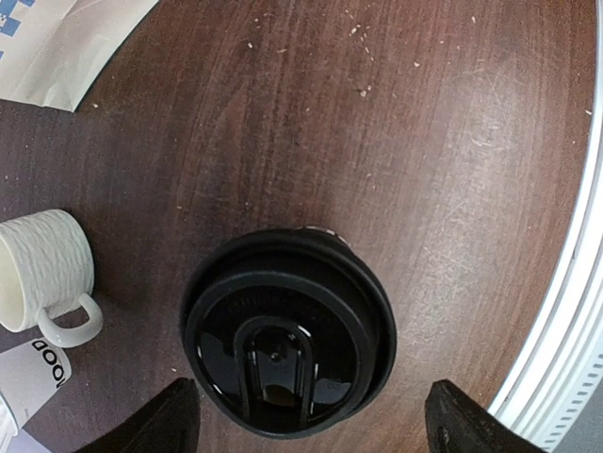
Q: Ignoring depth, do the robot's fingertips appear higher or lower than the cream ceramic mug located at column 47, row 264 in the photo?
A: Lower.
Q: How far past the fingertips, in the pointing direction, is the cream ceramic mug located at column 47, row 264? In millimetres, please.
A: 102 millimetres.
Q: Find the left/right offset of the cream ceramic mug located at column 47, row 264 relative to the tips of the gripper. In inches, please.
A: Left: 8.4 inches.
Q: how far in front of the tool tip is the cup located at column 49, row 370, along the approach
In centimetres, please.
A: 9.9 centimetres.
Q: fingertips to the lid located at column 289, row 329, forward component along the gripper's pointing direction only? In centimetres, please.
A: 1.6 centimetres.
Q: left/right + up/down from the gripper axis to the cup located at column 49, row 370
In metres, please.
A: Left: 0.293 metres, then down: 0.153 metres.
